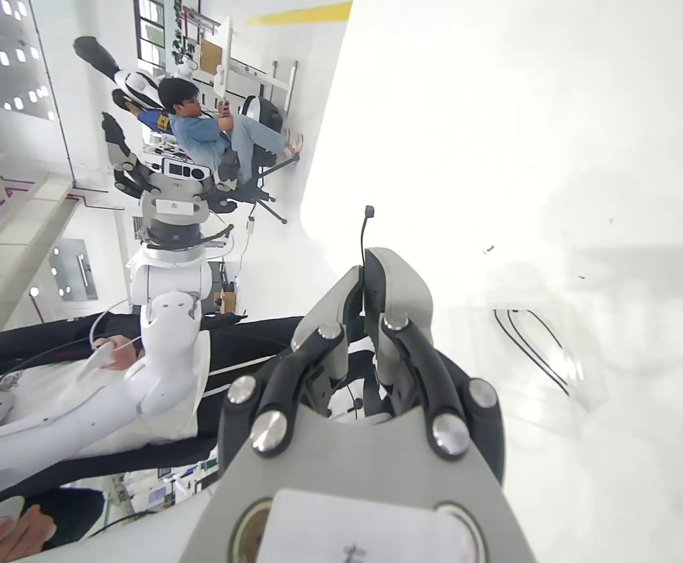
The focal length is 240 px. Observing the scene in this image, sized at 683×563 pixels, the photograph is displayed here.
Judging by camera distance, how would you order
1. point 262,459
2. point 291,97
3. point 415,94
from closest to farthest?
point 262,459 < point 415,94 < point 291,97

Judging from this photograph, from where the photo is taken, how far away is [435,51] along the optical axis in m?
0.301

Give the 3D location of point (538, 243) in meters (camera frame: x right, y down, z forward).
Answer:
(0.159, -0.018, 0.214)

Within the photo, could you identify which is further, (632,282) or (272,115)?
(272,115)

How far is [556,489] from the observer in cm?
20.4

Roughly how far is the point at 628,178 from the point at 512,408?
215 mm

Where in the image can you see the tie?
(366,214)

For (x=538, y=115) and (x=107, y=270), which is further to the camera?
(x=107, y=270)

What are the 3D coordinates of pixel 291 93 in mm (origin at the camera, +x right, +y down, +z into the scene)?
(-709, -1712, 2391)

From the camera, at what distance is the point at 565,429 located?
0.653ft

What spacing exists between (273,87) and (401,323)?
3.412m

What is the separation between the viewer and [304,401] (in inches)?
2.82

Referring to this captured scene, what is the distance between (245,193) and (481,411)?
8.385 ft

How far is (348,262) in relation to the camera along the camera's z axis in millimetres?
453

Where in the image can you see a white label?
(368,526)

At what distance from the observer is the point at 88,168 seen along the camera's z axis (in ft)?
15.244

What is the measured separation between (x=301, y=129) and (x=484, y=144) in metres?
2.396

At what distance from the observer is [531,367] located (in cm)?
21.8

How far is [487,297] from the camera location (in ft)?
0.817
